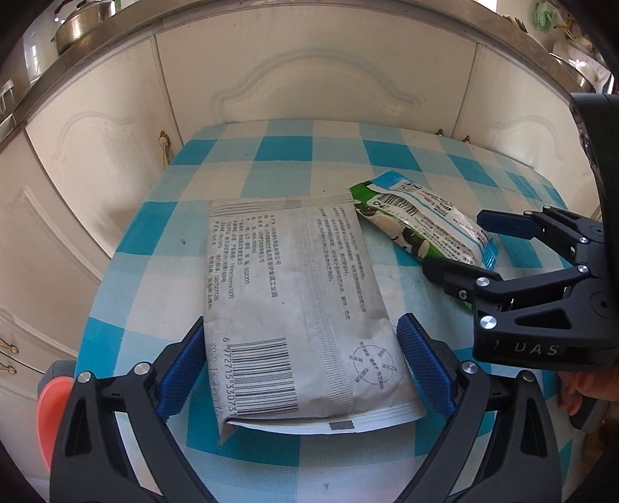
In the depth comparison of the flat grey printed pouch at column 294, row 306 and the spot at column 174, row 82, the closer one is the flat grey printed pouch at column 294, row 306.
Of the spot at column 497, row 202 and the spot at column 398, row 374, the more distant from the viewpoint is the spot at column 497, row 202.
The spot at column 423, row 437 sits 8 cm from the camera.
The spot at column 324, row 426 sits 8 cm from the camera.
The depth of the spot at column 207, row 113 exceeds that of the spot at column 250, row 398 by 18 cm.
